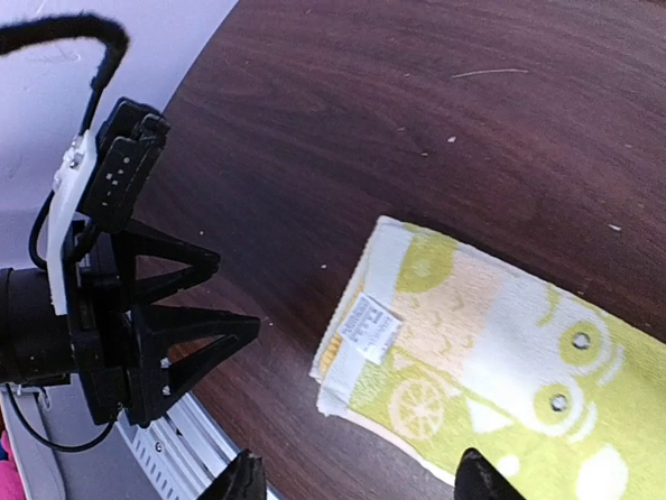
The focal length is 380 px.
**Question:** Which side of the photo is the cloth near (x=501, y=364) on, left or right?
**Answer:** right

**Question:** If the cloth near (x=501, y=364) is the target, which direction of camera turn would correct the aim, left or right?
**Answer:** right

